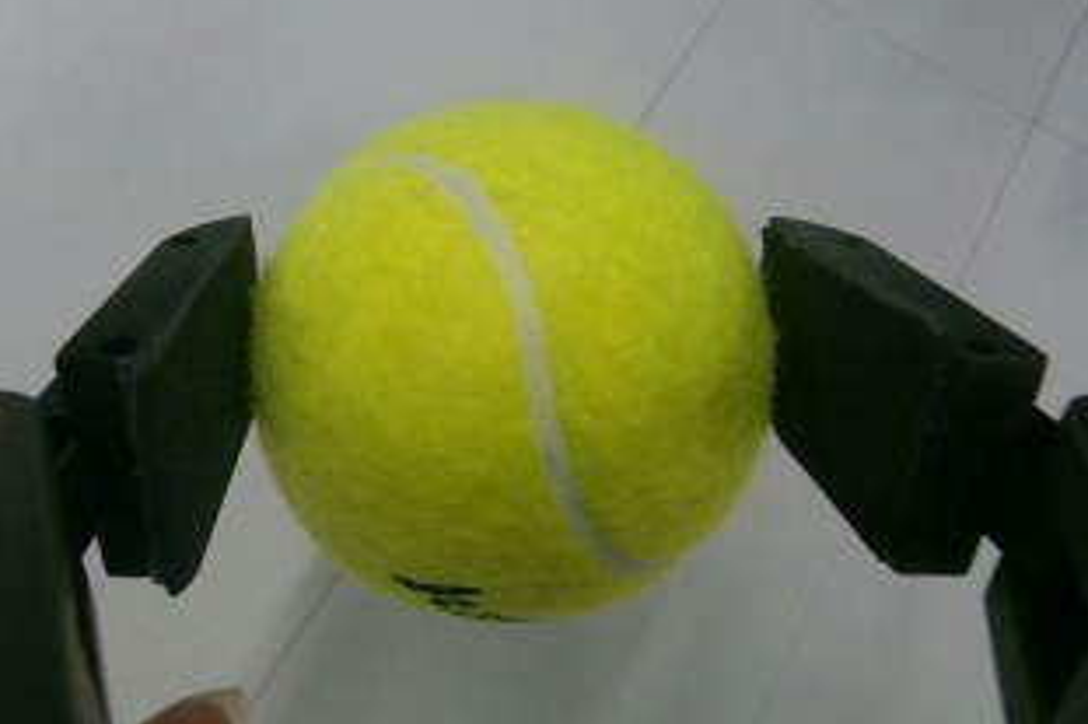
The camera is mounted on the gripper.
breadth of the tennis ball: 55 millimetres
